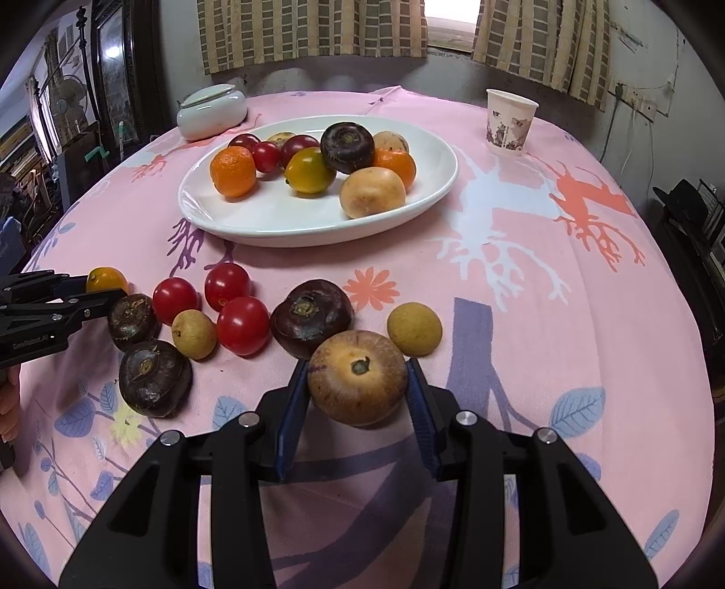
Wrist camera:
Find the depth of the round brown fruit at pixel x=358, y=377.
9.9 cm.
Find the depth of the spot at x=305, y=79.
82.3 cm.
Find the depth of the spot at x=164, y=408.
10.4 cm.
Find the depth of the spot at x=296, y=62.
77.0 cm.
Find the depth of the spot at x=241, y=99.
37.9 cm.
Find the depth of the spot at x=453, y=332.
14.3 cm.
